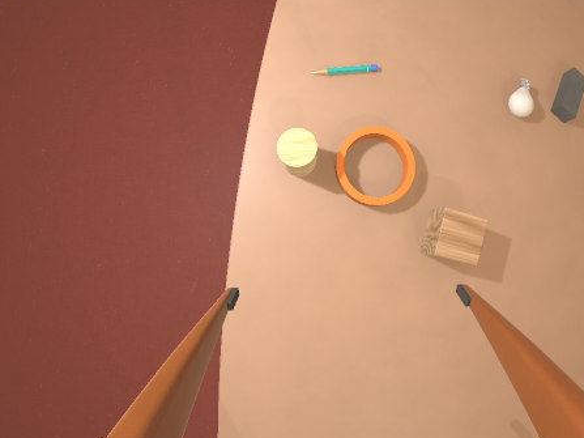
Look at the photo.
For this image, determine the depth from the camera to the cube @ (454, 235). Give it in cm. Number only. 34.6
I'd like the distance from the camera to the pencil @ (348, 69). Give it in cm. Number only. 40.4
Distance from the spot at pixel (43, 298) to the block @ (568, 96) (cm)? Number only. 173.4
